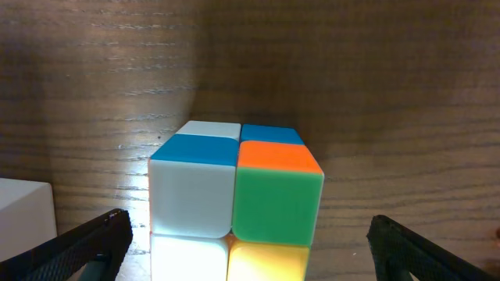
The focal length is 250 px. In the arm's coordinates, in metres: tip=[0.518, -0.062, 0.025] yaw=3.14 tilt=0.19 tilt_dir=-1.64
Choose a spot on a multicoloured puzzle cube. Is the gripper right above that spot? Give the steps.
Multicoloured puzzle cube: pixel (231, 184)
Spot straight below the gripper: (247, 232)
Gap right in the picture: about -0.005 m
Gap up in the picture: about 0.027 m
Picture right, in the arm's axes = (cos(yaw), sin(yaw)) = (cos(3.14), sin(3.14)) = (-1.000, 0.002)
Picture up, in the arm's axes = (-sin(yaw), cos(yaw)) = (-0.002, -1.000)
Move = gap right * picture right + gap up * picture up = -0.005 * (-1.000, 0.002) + 0.027 * (-0.002, -1.000) = (0.005, -0.027) m
New position = tip + move = (0.518, -0.062) + (0.005, -0.027) = (0.523, -0.089) m
Distance to move = sqrt(0.005^2 + (-0.027)^2) = 0.027 m
Lined up (within 0.02 m)? 0.027 >= 0.02, so no
